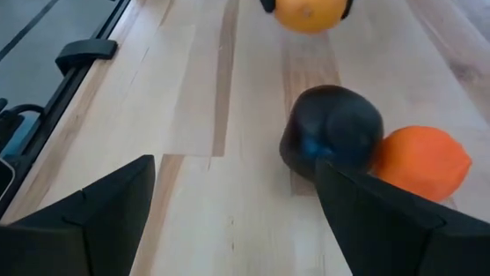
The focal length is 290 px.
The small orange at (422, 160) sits 4.1 inches from the gripper's fingertips.
